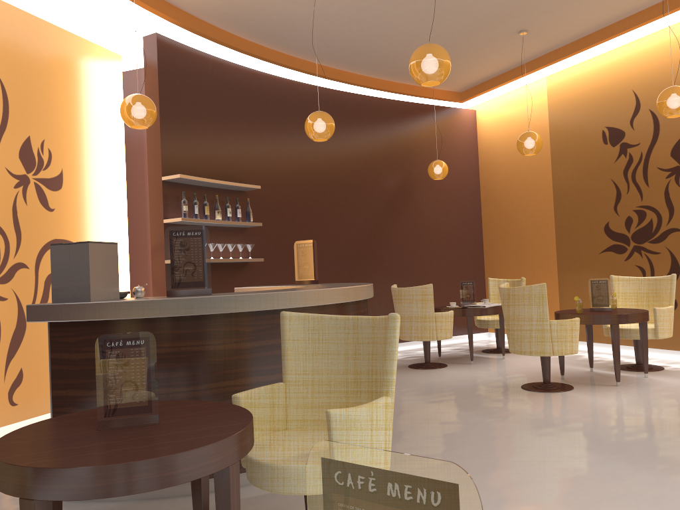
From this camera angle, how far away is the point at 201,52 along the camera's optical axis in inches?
265

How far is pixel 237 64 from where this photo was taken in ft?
23.6

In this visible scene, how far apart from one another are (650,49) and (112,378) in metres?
7.31

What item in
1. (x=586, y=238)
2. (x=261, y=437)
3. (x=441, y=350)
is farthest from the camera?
(x=441, y=350)

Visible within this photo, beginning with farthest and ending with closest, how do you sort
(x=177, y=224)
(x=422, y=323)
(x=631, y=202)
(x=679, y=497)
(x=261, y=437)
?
(x=631, y=202) > (x=422, y=323) > (x=177, y=224) > (x=679, y=497) > (x=261, y=437)

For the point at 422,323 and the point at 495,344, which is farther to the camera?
the point at 495,344

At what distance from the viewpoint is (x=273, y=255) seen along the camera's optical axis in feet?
24.5

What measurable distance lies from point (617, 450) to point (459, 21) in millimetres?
4960

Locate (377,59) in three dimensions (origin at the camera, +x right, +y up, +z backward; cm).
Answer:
(50, 260, -782)

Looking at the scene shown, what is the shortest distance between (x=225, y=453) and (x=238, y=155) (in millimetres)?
5604

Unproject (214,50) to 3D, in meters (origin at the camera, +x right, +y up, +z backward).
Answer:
(-1.47, 2.41, -6.92)

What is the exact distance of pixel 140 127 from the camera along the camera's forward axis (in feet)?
16.6

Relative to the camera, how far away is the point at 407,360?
772cm

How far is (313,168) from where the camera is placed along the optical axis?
8.05 metres

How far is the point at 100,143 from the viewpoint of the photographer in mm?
6373

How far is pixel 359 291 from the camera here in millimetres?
4045

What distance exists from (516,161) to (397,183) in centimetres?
187

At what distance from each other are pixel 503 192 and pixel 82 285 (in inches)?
288

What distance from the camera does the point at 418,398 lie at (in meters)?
5.43

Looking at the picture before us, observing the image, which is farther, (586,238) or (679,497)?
(586,238)

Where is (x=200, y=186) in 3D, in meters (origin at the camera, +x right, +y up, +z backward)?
(-1.57, 0.77, -6.60)

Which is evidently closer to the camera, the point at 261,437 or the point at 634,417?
the point at 261,437

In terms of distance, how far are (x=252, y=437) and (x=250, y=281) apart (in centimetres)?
512
